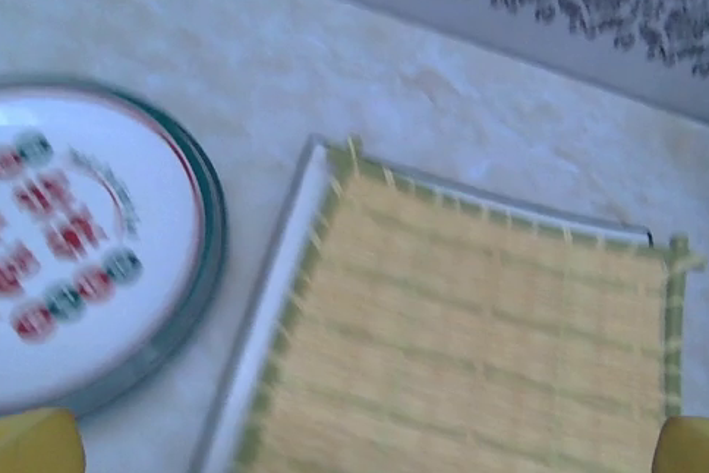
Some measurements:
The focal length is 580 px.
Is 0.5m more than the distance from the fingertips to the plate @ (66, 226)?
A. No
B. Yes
B
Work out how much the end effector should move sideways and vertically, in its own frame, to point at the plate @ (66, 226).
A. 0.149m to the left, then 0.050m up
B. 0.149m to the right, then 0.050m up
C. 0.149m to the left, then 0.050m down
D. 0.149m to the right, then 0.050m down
C
